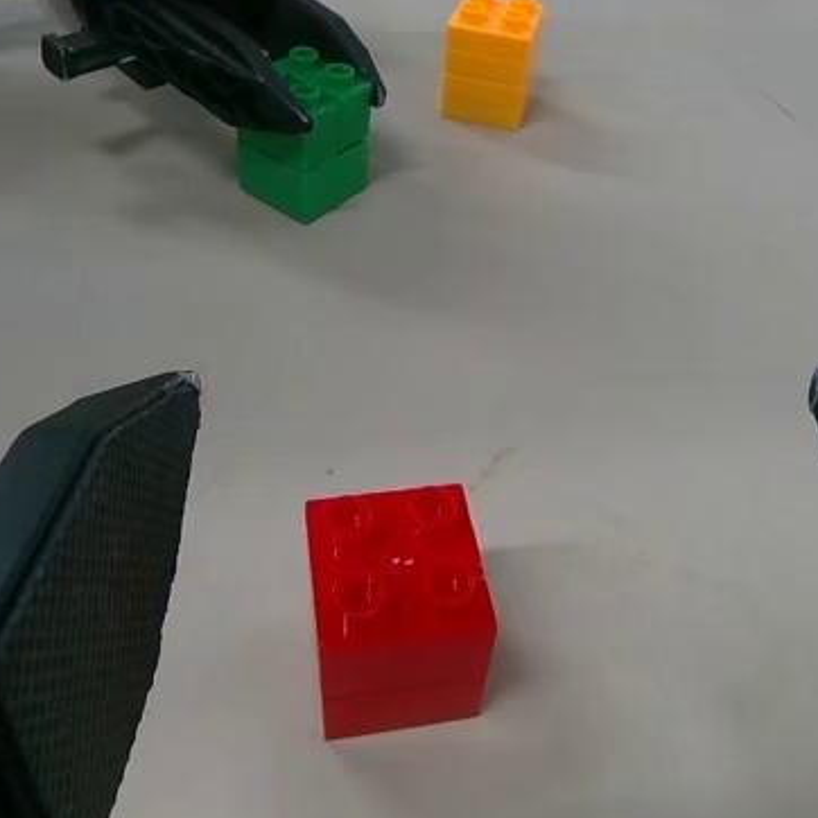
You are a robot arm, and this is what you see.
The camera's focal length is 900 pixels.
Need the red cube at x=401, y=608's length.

Maybe 45 millimetres.

